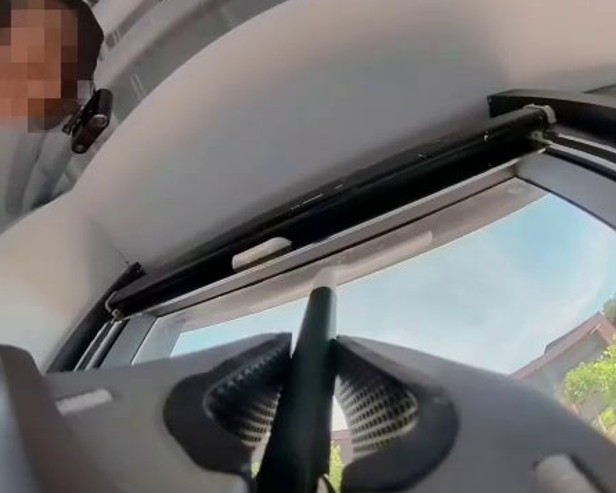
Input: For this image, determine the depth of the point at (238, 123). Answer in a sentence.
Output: The depth is 10.2 inches.
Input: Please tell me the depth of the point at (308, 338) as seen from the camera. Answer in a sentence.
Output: It's roughly 4.3 inches from the lens.
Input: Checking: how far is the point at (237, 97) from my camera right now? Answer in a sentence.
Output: The depth is 9.4 inches.
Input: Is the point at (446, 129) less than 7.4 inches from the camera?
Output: Nope
